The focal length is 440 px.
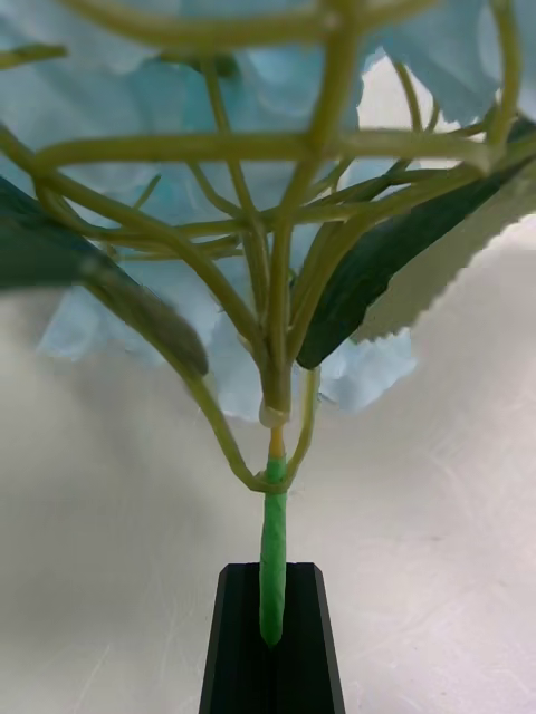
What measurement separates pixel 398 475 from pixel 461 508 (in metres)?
0.02

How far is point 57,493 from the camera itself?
0.445ft

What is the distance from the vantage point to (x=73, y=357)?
0.14 meters

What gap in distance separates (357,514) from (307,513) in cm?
1.5

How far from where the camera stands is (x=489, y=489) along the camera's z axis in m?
0.13

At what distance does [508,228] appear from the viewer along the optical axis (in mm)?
133

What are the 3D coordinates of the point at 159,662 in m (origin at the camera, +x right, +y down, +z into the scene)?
(-0.032, 0.095, 0.135)

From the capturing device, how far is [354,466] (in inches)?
5.31

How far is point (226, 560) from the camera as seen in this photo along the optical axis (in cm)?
13.5

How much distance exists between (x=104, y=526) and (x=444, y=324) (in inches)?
4.81

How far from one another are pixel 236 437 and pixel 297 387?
24 mm

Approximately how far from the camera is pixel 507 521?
0.440 feet

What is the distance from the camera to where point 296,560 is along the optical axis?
135 mm

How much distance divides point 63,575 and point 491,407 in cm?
14.3

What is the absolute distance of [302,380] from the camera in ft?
0.45

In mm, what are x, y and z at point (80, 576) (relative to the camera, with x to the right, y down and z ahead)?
(-57, 68, 136)

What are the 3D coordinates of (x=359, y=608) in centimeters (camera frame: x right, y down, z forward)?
(3.0, 7.8, 13.5)

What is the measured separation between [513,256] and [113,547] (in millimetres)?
153
